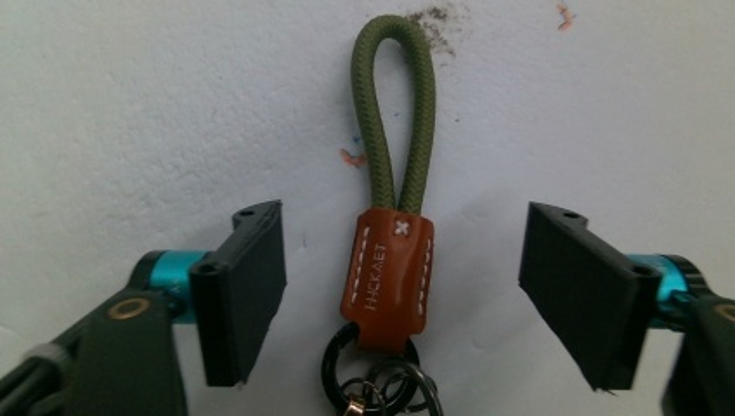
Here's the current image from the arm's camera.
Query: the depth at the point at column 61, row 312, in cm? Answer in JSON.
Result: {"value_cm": 10.8}
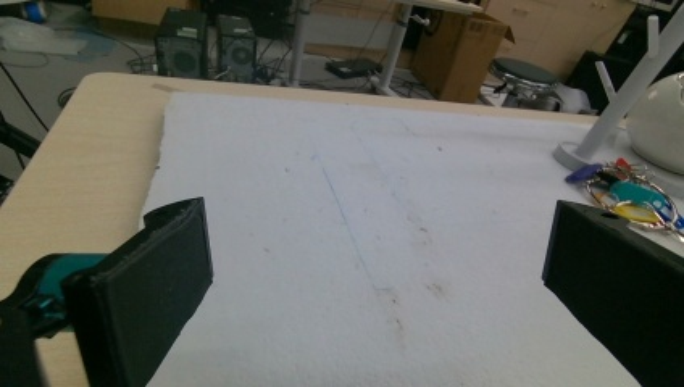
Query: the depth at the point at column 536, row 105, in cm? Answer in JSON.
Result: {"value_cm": 196.2}
